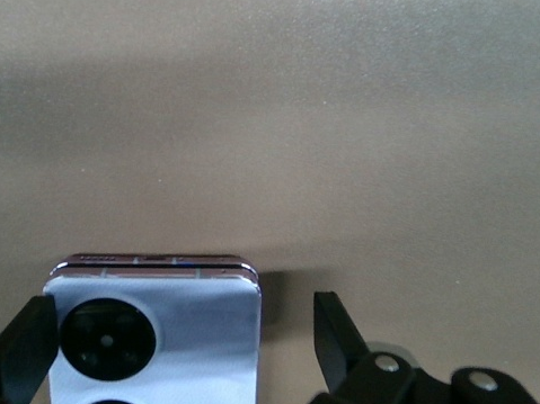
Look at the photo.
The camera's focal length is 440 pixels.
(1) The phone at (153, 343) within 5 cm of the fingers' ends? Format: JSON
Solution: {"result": true}
